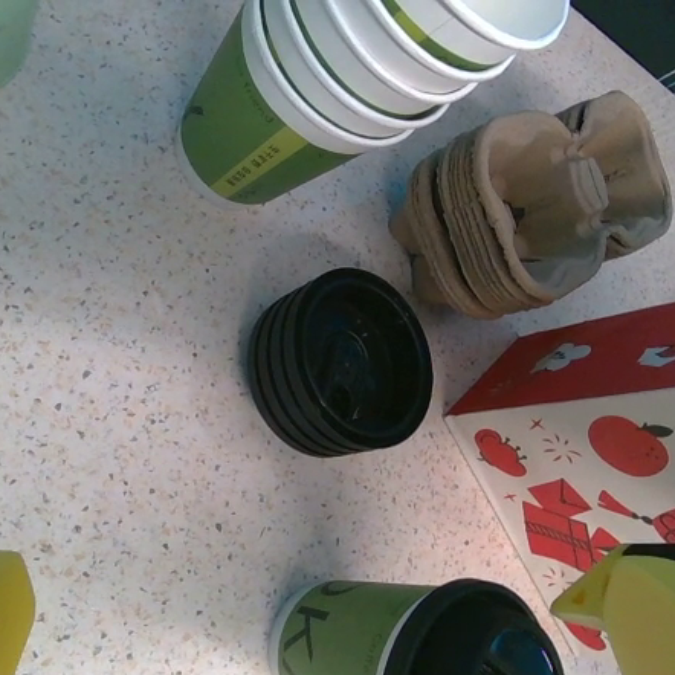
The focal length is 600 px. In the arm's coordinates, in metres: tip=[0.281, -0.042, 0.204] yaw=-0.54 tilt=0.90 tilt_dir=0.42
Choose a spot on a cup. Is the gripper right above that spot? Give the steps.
Cup: at (381, 657)
Spot straight below the gripper: (51, 529)
Offset right in the picture ≈ 0.097 m
Offset up in the picture ≈ -0.043 m
Picture right, in the arm's axes = (cos(yaw), sin(yaw)) = (cos(-0.54), sin(-0.54)) = (0.858, -0.514)
Picture up, in the arm's axes = (-sin(yaw), cos(yaw)) = (0.514, 0.858)
Move = offset right × picture right + offset up × picture up = 0.097 × (0.858, -0.514) + (-0.043) × (0.514, 0.858) = (0.061, -0.087) m
New position = tip + move = (0.281, -0.042) + (0.061, -0.087) = (0.342, -0.129) m
Distance to move = √(0.061² + (-0.087)²) = 0.106 m
Lined up (within 0.02 m)? 0.106 ≥ 0.02, so no
